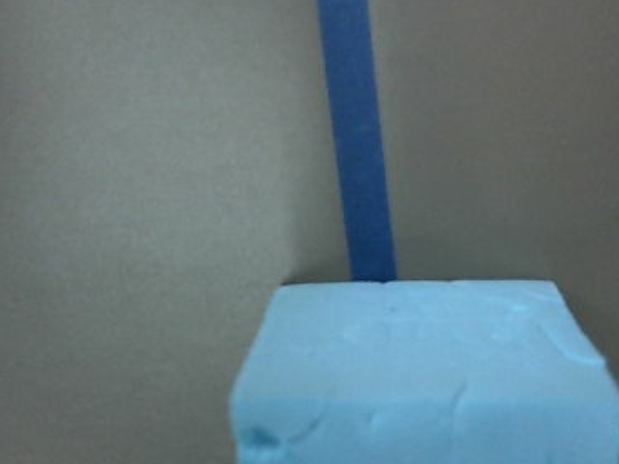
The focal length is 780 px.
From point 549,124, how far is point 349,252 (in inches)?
1.95

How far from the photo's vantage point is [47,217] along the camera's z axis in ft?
0.57

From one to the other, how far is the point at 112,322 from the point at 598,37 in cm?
12.1

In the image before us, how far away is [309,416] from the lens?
0.384 ft

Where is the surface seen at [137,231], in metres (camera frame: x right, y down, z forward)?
(-0.037, 0.000, 0.173)

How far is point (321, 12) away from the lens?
0.503ft

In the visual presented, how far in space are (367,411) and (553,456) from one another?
0.03 metres

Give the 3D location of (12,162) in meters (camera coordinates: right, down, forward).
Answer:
(-0.064, -0.015, 0.171)

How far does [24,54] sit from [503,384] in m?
0.12

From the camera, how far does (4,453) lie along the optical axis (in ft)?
0.64

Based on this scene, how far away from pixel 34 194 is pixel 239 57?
0.06 metres

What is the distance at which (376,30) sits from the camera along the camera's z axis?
6.03 inches

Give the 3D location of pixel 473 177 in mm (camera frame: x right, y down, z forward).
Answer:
(34, -11, 160)

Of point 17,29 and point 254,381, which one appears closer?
point 254,381

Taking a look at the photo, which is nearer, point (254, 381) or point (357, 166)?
point (254, 381)

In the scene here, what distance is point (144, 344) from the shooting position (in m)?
0.18

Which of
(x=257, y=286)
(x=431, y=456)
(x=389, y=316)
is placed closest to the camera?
(x=431, y=456)

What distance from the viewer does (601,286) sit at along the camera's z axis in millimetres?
163

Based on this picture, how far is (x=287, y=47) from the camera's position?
0.513 ft

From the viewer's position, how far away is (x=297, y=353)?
5.24 inches

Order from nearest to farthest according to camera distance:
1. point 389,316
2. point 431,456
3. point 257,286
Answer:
point 431,456 < point 389,316 < point 257,286

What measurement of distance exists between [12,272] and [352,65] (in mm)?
90

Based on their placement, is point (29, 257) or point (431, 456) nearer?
point (431, 456)
